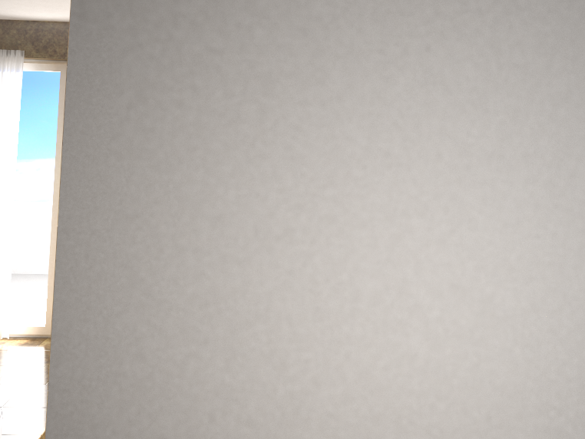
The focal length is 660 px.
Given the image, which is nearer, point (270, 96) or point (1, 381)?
point (270, 96)

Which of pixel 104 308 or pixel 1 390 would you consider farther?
pixel 1 390

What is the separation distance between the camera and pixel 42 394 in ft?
13.6

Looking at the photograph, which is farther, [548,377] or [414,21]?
[548,377]

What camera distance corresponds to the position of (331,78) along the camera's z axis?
4.92 ft

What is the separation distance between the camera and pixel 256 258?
155cm

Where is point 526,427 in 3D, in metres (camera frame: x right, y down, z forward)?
(0.53, 0.46, 1.60)

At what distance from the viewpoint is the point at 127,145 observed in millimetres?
1516

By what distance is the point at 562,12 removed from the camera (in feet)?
4.86

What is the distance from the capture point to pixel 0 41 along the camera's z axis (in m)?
5.20

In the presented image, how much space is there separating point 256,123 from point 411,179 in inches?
14.9

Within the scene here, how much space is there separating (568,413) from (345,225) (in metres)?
0.66

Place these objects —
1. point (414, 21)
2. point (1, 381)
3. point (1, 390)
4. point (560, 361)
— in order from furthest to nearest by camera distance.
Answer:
point (1, 381), point (1, 390), point (560, 361), point (414, 21)

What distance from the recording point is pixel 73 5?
58.1 inches

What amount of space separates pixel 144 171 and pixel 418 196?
626 millimetres

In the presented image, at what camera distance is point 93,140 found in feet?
4.97

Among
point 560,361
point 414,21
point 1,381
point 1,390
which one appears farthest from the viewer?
point 1,381

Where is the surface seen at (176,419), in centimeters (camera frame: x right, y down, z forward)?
(-25, 43, 159)

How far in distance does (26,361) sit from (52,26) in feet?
8.19

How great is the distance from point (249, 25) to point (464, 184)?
62cm

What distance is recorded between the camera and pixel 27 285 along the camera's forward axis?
24.4 ft

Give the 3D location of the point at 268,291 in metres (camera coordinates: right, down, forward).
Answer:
(-0.05, 0.16, 1.56)

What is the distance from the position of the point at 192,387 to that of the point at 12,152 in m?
4.28
